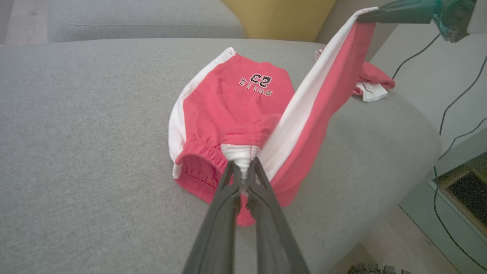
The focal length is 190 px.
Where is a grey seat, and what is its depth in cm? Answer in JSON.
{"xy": [86, 19], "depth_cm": 41.7}
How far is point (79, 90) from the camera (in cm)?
23.4
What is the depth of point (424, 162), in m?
0.39
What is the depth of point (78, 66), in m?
0.26
